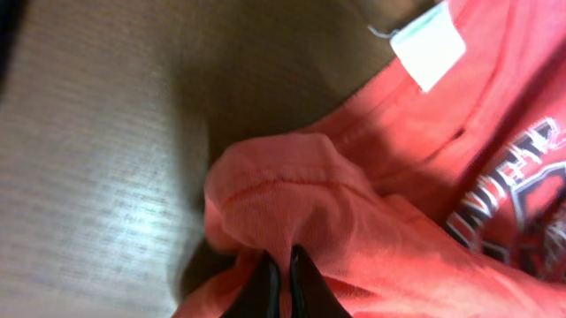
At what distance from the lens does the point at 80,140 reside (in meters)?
0.124

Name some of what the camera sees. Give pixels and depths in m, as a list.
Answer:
- white neck label (429, 49): 0.153 m

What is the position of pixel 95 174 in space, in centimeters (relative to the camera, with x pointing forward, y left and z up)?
(12.8, 8.5, -0.7)

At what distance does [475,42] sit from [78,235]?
231 millimetres

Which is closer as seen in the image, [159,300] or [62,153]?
[62,153]

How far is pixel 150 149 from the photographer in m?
0.131

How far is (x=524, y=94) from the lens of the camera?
177 millimetres

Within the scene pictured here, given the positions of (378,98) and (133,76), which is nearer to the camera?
(133,76)

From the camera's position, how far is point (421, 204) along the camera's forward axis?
0.174 meters

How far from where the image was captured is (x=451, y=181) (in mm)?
176

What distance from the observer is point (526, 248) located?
0.201 m

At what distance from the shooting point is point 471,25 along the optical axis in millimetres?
160

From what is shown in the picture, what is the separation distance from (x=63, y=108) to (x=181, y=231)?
0.075 m

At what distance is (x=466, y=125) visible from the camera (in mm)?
171

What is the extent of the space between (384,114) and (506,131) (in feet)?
0.285

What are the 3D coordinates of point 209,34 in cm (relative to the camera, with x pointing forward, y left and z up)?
(12.8, 3.4, 5.6)

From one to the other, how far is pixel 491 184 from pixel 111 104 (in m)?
0.214
